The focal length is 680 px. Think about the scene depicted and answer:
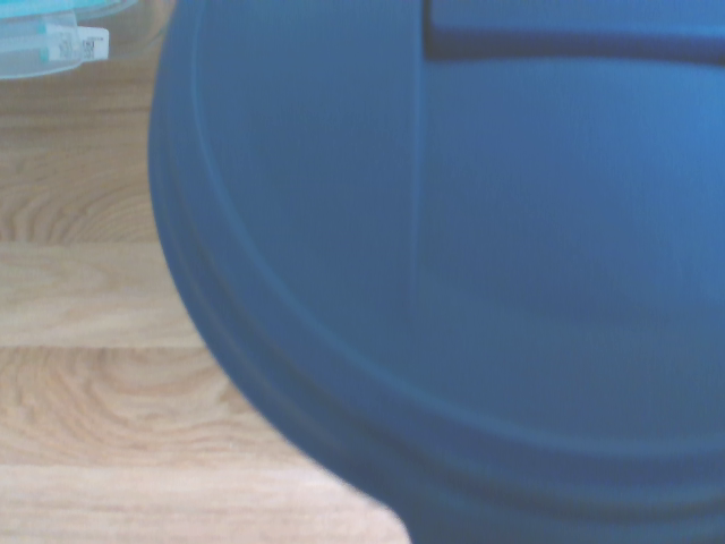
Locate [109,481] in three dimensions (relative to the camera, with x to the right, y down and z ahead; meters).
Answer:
(-0.106, 0.090, 0.289)

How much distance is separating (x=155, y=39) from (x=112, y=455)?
214 mm

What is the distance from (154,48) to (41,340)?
0.162 metres

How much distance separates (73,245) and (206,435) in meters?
0.112

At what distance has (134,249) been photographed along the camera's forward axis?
1.069ft

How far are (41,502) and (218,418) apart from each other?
0.078 m

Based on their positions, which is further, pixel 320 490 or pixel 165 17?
pixel 165 17

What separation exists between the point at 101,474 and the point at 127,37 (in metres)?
0.217

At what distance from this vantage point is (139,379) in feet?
0.997

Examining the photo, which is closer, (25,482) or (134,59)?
(25,482)

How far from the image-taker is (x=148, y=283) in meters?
0.320

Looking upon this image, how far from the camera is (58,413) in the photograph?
11.75 inches

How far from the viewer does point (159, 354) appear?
1.010ft

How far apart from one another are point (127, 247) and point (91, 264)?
0.70 inches

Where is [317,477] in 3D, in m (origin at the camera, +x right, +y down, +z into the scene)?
(-0.019, 0.089, 0.289)

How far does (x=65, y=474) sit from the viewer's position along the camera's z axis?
289mm

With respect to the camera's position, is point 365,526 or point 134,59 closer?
point 365,526

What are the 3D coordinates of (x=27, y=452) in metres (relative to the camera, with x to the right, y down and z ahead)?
(-0.142, 0.079, 0.292)

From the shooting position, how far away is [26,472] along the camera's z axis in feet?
0.950

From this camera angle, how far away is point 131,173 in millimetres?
340

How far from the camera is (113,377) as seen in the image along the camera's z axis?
0.997ft
